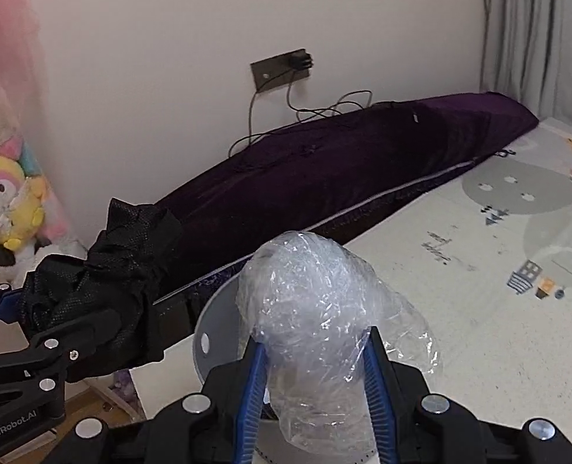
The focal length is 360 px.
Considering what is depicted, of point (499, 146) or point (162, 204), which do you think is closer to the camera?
point (162, 204)

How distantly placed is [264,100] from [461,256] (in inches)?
25.68

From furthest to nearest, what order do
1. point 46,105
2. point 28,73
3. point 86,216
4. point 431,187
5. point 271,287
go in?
point 431,187
point 86,216
point 46,105
point 28,73
point 271,287

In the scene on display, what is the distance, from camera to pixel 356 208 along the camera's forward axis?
0.904m

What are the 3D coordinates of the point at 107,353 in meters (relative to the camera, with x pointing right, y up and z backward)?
(-0.099, -0.065, -0.171)

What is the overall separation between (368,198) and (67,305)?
828mm

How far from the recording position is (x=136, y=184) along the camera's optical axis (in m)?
0.890

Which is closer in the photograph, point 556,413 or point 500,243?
point 556,413

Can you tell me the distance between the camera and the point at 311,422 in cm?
13.3

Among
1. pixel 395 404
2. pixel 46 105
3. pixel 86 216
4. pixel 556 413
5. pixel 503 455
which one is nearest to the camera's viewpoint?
pixel 503 455

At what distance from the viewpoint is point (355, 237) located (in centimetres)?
86.2

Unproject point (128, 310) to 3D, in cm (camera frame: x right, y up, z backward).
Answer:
(-8.6, -4.1, -18.0)

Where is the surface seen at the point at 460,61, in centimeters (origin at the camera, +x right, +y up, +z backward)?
(68.6, 70.1, -120.8)

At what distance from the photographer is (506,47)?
110.1cm

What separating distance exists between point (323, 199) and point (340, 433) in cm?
73.8

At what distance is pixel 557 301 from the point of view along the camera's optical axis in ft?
1.897

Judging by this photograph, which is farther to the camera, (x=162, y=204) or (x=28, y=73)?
(x=162, y=204)

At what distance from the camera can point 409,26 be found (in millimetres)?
1028

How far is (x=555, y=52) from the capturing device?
0.960m

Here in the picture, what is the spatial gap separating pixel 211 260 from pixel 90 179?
15.34 inches

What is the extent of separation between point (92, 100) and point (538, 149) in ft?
4.473

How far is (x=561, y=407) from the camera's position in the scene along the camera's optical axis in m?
0.427

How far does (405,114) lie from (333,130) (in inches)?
8.64
